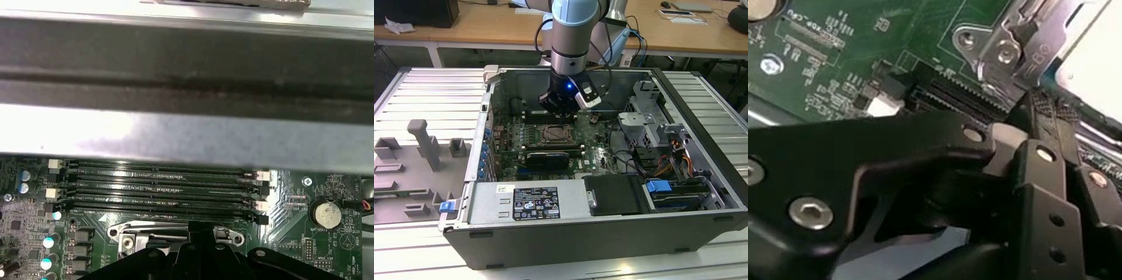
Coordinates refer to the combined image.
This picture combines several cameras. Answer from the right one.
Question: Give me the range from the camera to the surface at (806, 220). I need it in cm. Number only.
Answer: 7.2

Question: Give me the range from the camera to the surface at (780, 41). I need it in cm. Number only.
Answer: 17.3

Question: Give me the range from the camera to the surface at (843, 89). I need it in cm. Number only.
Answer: 17.8

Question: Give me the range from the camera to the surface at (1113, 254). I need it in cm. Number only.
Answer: 9.0

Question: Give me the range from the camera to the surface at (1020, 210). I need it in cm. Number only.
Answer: 9.0

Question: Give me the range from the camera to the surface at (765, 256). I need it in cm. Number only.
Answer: 7.0

